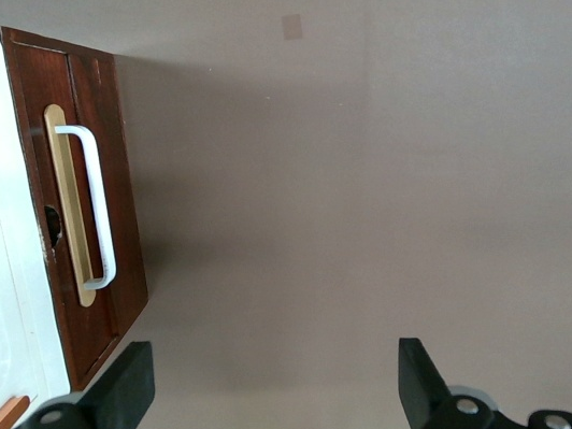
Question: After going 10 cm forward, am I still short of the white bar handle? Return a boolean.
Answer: true

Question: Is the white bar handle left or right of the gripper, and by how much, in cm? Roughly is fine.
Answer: 20 cm to the left

